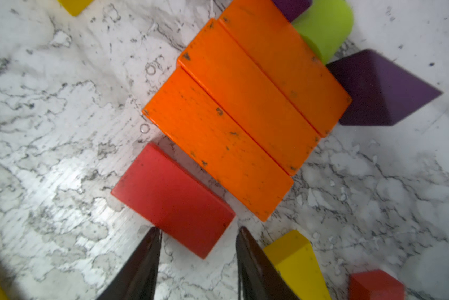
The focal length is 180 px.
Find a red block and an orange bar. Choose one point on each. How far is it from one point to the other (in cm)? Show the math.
Red block: at (157, 188), depth ≈ 8.8 cm
Orange bar: at (182, 110), depth ≈ 9.0 cm
Offset across the image ≈ 3.8 cm
Depth offset = 9.0 - 8.8 = 0.2 cm
Straight-line distance = √(offset across the image² + depth offset²) = √(3.8² + 0.2²) = 3.8 cm
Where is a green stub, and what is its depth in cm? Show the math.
Location: (323, 25)
Opposite edges: (308, 44), (344, 0)
Size in pixels = √((344 - 308)² + (44 - 0)²) = 57 px
Physical size ≈ 3.1 cm
Depth = focal length · physical size / size in pixels = 180 · 3.1 / 57 = 9.8 cm
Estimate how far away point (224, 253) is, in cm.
11.4
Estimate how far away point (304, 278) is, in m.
0.11
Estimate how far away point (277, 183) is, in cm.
10.1
